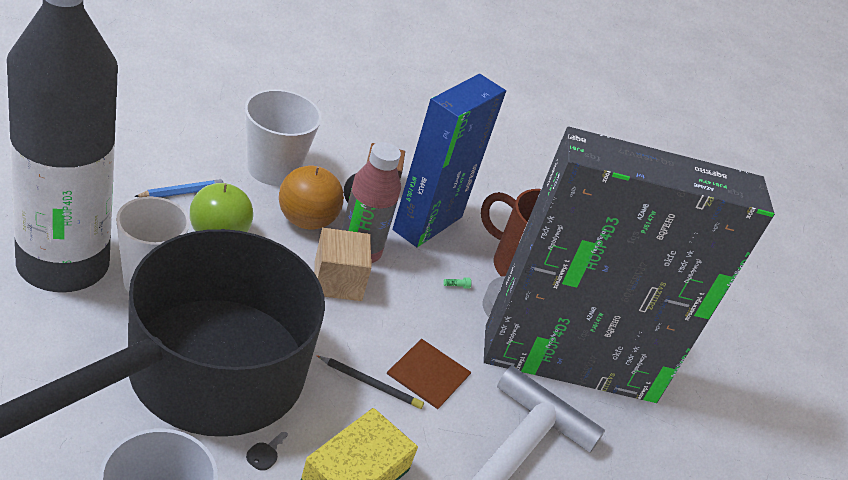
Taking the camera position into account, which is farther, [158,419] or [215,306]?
[215,306]

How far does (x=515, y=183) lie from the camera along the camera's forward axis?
125.9 centimetres

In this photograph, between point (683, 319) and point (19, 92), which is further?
point (683, 319)

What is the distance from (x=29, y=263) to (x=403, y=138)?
508 mm

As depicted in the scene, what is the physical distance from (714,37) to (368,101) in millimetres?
717

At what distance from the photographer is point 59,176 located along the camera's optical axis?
85.9 centimetres

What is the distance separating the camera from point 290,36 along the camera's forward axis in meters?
1.389

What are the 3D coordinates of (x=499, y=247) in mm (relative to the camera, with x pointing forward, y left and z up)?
(1122, -85, -8)

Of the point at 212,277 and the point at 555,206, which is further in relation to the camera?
the point at 212,277

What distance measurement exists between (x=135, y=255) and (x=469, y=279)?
0.359 metres

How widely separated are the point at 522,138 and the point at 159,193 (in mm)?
503

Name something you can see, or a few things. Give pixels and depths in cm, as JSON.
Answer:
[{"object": "key", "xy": [265, 453], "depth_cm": 87.0}, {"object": "hammer", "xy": [536, 425], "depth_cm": 93.8}]

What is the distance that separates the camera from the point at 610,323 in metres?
0.963

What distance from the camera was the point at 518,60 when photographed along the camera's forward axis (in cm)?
149.2

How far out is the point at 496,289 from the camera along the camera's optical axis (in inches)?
42.33

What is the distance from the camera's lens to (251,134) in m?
1.100

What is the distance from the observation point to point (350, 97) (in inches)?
51.70

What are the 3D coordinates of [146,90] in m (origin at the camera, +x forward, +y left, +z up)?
(1.219, 0.341, 0.184)
